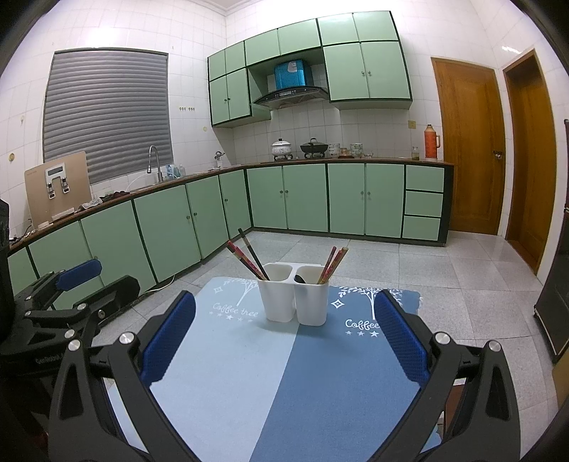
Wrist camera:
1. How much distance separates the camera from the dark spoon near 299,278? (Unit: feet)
1.4
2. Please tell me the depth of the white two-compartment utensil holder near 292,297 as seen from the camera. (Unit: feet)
1.5
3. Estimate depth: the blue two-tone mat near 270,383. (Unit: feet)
1.1
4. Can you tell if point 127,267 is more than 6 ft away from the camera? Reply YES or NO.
NO.
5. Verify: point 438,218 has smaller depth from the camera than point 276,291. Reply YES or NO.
NO.
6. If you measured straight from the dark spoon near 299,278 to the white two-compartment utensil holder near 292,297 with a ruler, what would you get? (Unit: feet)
0.2
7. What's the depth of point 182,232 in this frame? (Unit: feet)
5.5
